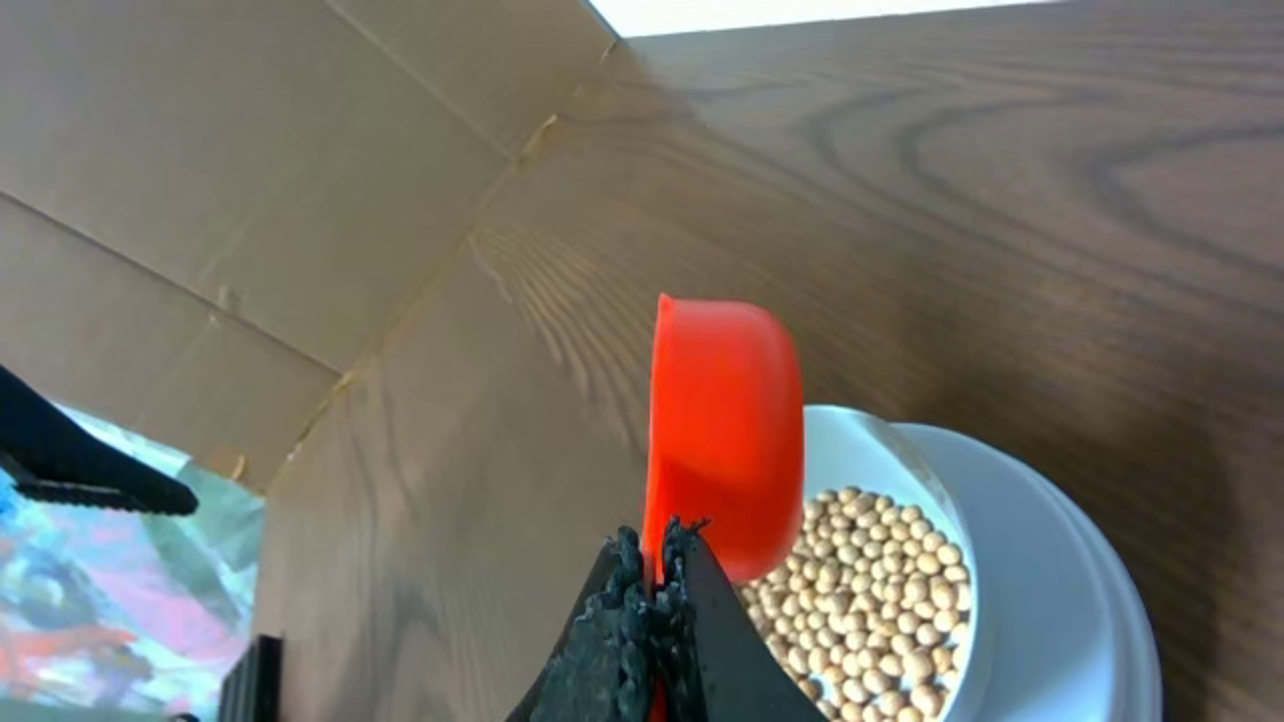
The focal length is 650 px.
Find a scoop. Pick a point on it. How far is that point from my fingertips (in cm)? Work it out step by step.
Where the fingertips would meet: pixel (634, 596), depth ≈ 9.5 cm
Scoop: pixel (725, 464), depth ≈ 10.9 cm
Ahead = object depth − fingertip depth = 10.9 − 9.5 = 1.4 cm
Right of the fingertips ≈ 1.5 cm
Down from the fingertips ≈ -1.7 cm
Straight-line distance = √(ahead² + right² + down²) = √(1.4² + 1.5² + (-1.7)²) = 2.7 cm
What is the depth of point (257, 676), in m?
0.559
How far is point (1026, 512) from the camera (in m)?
0.199
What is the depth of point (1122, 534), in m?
0.212
